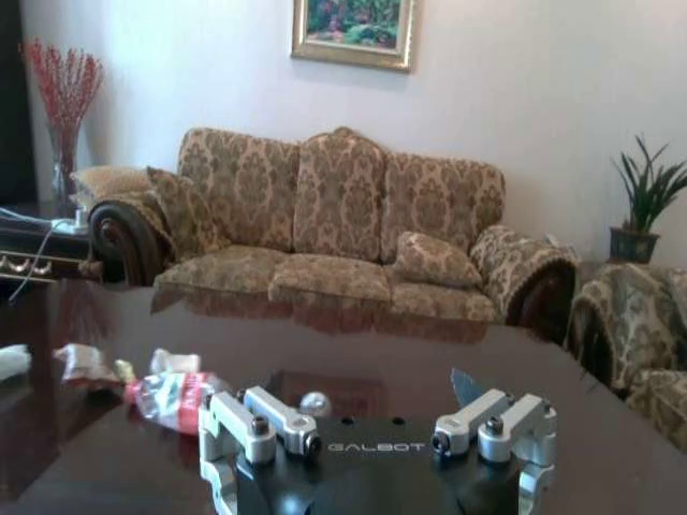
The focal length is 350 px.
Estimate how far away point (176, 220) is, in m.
1.674
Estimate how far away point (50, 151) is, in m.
2.393
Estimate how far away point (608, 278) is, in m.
1.331
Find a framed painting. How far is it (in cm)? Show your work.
Pixel: (366, 32)
Endpoints: (293, 30), (413, 36)
Size in pixels = √((413 - 293)² + (36 - 30)²) = 120 px
Actual size ≈ 77.1 cm
Distance = focal length × actual size / size in pixels = 350 × 77.1 / 120 = 224.9 cm
